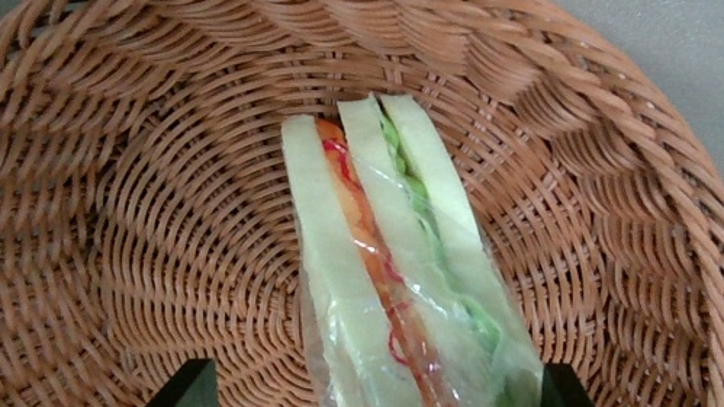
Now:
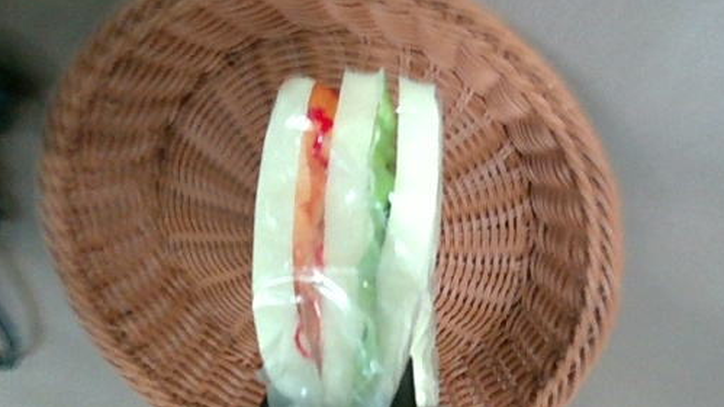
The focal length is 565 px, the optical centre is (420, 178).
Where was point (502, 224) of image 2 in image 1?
[562, 277]
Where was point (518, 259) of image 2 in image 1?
[589, 318]
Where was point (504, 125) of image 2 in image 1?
[547, 142]
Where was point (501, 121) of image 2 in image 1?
[542, 136]
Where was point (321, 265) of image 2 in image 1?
moved
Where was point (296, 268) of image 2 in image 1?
moved
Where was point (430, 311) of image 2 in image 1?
moved
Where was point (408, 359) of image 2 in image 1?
moved
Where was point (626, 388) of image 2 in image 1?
out of view
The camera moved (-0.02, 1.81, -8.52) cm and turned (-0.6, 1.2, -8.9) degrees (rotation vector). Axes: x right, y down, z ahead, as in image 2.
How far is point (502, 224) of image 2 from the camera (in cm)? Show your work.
Match in image 1: (562, 277)
Lens distortion: small
Without the rotation = (562, 277) rotated by (0.6, -1.2, 8.9) degrees = (533, 290)
Shift in y = 290 - 224 = 66 px
Pixels from centre = 290 - 178 = 112 px
Depth = (focal length * move down - pixels from centre * move ahead) / shift = (565 * 1.81 - 112 * (-8.52)) / 66 = (1022.65 - (-954.24)) / 66 = 1976.89 / 66 = 30.0 cm
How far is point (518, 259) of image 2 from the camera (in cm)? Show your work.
Match in image 1: (589, 318)
Lens distortion: small
Without the rotation = (589, 318) rotated by (0.6, -1.2, 8.9) degrees = (553, 334)
Shift in y = 334 - 259 = 75 px
Pixels from centre = 334 - 178 = 156 px
Depth = (focal length * move down - pixels from centre * move ahead) / shift = (565 * 1.81 - 156 * (-8.52)) / 75 = (1022.65 - (-1329.12)) / 75 = 2351.77 / 75 = 31.4 cm
